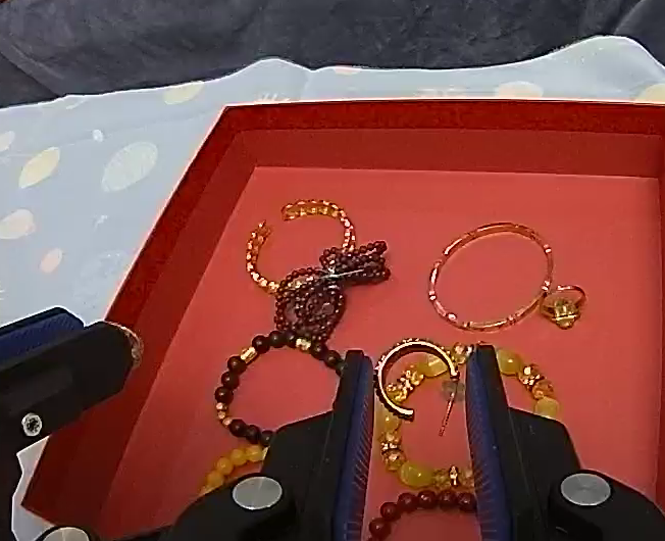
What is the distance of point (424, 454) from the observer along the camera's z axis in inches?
9.76

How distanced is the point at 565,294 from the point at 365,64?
643mm

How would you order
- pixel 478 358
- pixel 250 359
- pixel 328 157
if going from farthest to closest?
1. pixel 328 157
2. pixel 250 359
3. pixel 478 358

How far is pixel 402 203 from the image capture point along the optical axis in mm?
331

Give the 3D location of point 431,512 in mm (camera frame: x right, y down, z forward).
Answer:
(36, 95, 232)

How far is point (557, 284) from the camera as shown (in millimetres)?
275

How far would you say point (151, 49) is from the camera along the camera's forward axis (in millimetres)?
911

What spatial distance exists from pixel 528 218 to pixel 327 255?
101 mm

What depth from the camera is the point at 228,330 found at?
12.42 inches

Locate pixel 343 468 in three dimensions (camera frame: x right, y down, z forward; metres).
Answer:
(0.001, 0.029, 0.090)

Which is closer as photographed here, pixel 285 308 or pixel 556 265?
pixel 556 265

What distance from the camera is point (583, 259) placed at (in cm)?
27.7

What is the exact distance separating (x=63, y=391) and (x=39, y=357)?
10mm

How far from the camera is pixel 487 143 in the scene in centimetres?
31.1

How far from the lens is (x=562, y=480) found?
0.079 meters

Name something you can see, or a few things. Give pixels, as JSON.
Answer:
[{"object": "gold hoop earring", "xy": [412, 380]}]

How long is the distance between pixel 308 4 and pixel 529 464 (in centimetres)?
80.3

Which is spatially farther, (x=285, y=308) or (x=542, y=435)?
(x=285, y=308)
